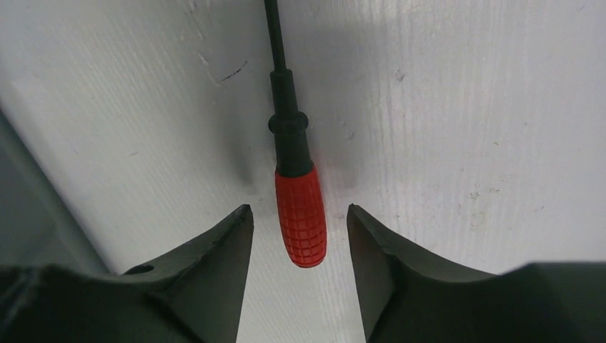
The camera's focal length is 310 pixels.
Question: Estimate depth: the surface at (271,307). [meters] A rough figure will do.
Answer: I'd say 0.22 m.

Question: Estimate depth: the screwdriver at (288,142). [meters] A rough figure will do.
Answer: I'd say 0.13 m.

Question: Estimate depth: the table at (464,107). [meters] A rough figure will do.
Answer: I'd say 0.13 m.

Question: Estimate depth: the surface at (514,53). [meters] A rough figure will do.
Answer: I'd say 0.12 m.

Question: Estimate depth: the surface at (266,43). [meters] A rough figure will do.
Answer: I'd say 0.12 m.

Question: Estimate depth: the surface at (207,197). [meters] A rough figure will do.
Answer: I'd say 0.16 m.

